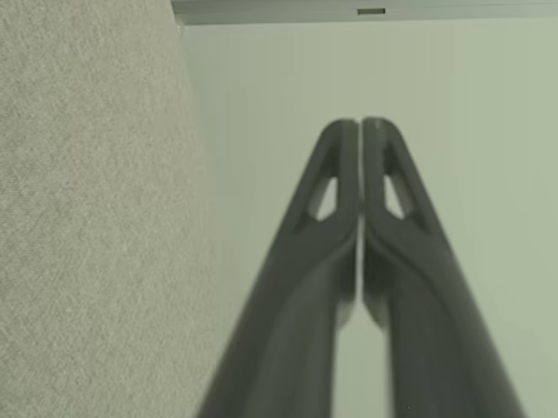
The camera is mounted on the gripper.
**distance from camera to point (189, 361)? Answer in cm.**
Approx. 44.4cm

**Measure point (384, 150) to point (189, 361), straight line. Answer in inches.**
Approx. 14.7in

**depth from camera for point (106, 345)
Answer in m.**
Approx. 0.325m

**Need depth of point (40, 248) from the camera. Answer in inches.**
Approx. 10.5in

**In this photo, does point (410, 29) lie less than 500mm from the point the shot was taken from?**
No

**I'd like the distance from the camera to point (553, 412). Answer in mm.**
Approx. 1272mm

